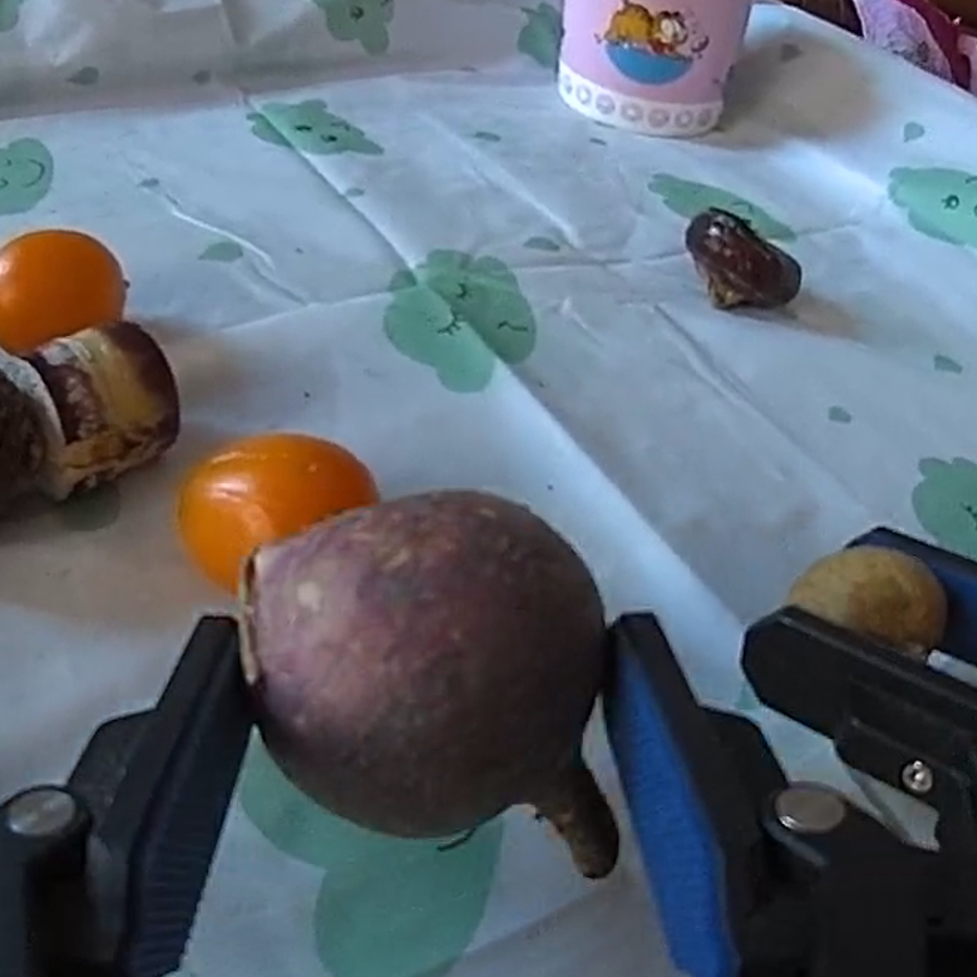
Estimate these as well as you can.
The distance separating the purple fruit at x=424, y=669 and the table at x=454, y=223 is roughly 9 inches.
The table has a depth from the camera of 12 inches.
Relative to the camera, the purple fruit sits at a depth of 4 inches.
